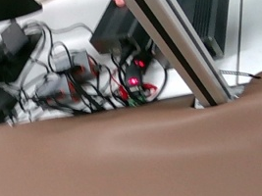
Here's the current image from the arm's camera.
Operator: Which object, the point at [151, 166] or the point at [87, 95], has more distance to the camera?
Robot: point at [87, 95]
Operator: Quick check: how far is the point at [151, 166] from the point at [19, 87], in centimeters?
Robot: 51.9
Operator: depth check: the point at [176, 193] vs the point at [46, 190], which is farther
Robot: point at [46, 190]
Operator: In this photo, does the point at [232, 167] lie less than 23 cm from the point the shot was taken from? Answer yes or no.
Robot: no
Operator: Say how far the point at [46, 190] is from the point at [171, 133]. Use centimeters.
Robot: 27.7
Operator: I'd like to know the distance between the point at [232, 167] and the point at [87, 95]. Use centimeters.
Robot: 34.5
Operator: Under 100 cm from the camera, the point at [171, 133]? Answer yes or no.
Robot: yes
Operator: Depth estimate for the point at [19, 87], please. Use centimeters.
Robot: 99.9
